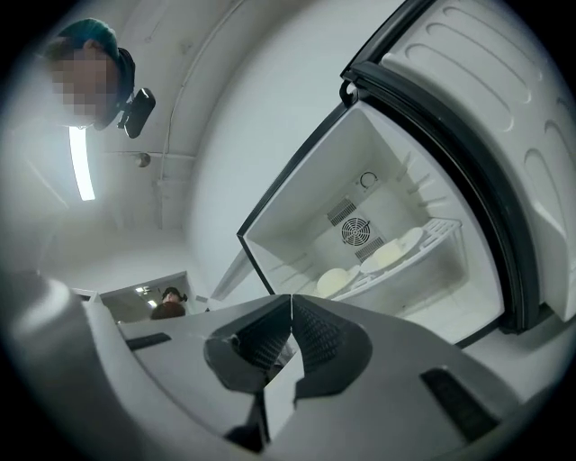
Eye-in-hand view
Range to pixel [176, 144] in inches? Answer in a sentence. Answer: I'd estimate 50.4 in.
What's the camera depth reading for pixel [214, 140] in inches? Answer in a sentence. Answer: I'd say 47.4 in.
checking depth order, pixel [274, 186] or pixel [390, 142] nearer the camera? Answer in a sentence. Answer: The nearer one is pixel [390, 142].
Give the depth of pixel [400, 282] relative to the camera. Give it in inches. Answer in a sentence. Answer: It's 12.3 in away.
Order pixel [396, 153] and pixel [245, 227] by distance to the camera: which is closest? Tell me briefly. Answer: Pixel [396, 153], it seems.
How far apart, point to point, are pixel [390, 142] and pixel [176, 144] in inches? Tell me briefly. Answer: Looks like 86.7 in.
